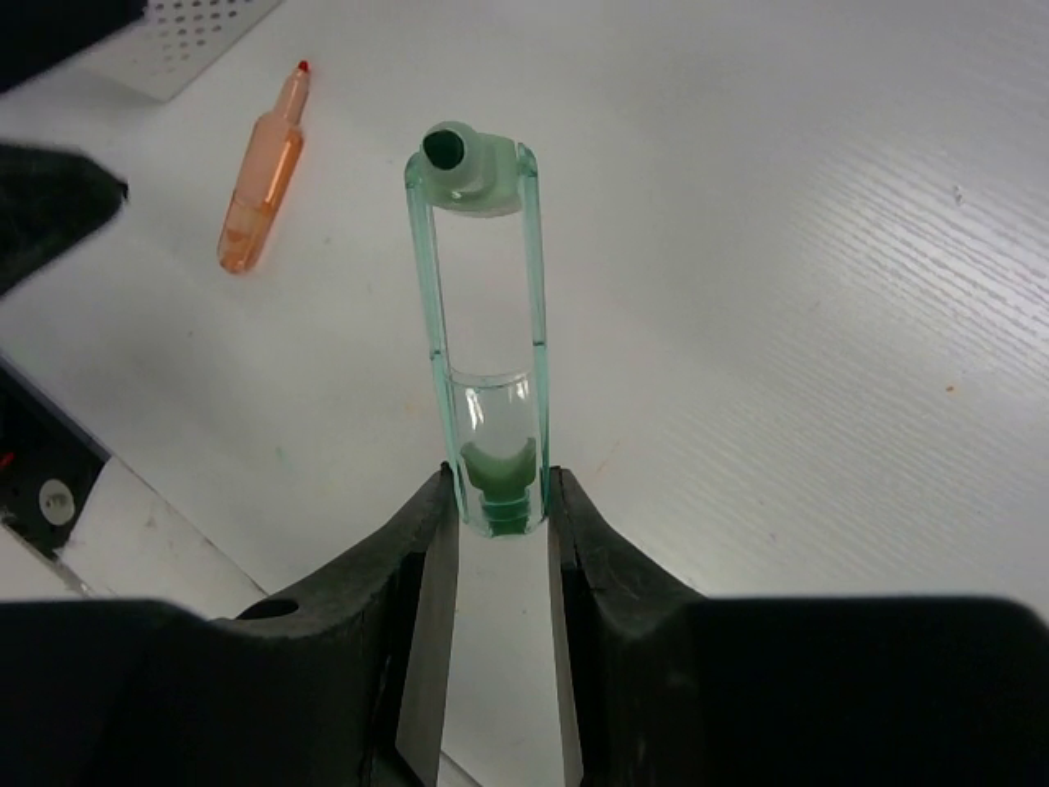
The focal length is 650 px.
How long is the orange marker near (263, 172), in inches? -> That's around 4.6 inches.
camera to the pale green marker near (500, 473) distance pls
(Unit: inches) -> It's roughly 5.8 inches from the lens.
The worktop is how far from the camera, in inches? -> 10.6 inches from the camera.
